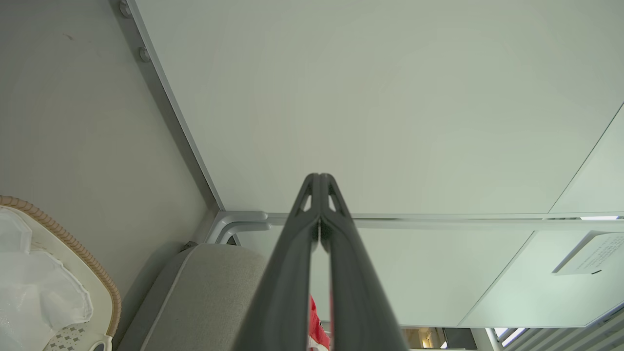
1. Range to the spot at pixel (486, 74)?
Its depth is about 48.0 cm.
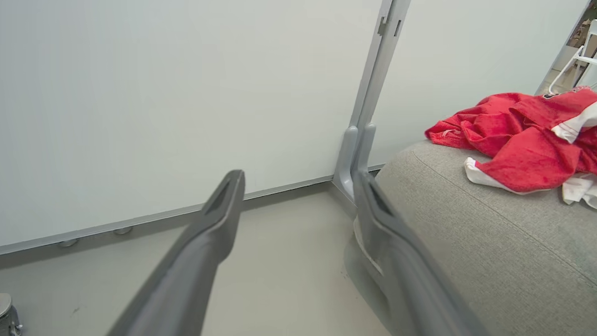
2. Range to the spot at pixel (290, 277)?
Its depth is about 60.5 cm.
